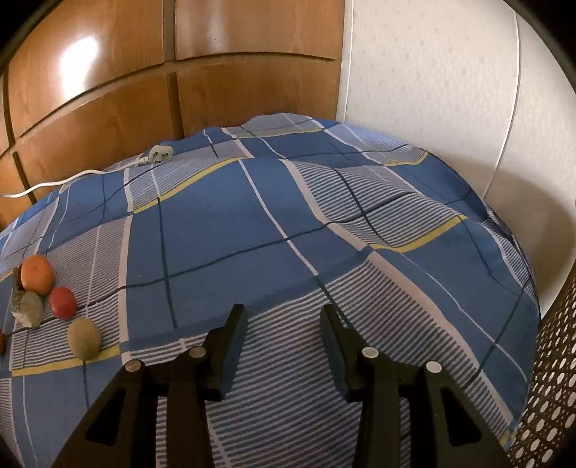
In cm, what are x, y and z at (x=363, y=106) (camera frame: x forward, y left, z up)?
(40.8, -18.6, 33.6)

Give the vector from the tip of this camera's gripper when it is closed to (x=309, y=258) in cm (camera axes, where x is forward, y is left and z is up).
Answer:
(2.6, -1.7, 3.2)

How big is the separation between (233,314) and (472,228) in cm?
22.7

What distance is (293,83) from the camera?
386 mm

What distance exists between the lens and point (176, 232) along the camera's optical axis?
17.4cm

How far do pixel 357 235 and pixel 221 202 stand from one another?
0.407 feet

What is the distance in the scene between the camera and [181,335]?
111 millimetres

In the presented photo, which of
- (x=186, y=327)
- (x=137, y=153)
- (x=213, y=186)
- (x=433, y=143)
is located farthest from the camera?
(x=137, y=153)

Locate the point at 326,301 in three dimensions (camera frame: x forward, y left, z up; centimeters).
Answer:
(13.1, -2.6, -3.1)

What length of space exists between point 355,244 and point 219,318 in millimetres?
107

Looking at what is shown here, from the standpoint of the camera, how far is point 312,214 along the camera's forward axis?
7.55 inches

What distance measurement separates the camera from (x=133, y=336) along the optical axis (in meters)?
0.105

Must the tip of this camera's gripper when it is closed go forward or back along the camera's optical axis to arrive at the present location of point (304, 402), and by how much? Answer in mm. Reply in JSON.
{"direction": "back", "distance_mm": 41}

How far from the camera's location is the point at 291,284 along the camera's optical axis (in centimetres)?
14.0

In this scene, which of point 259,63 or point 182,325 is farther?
point 259,63

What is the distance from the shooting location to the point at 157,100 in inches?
11.29

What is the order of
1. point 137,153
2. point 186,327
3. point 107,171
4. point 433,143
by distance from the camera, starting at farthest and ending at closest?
1. point 137,153
2. point 433,143
3. point 107,171
4. point 186,327

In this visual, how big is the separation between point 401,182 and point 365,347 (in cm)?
24.8

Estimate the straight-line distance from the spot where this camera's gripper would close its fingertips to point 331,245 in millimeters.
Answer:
64

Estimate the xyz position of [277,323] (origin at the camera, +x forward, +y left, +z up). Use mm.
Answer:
(121, 4, -41)

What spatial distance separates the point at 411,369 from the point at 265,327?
0.260 ft

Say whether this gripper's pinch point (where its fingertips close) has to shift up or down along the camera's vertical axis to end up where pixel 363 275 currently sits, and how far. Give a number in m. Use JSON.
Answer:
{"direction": "up", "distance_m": 0.020}

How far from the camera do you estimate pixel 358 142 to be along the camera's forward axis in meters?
0.341

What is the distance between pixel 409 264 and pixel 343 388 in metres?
0.102

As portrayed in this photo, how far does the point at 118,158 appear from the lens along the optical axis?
316mm

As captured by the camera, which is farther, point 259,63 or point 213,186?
point 259,63

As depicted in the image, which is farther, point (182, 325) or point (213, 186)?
point (213, 186)
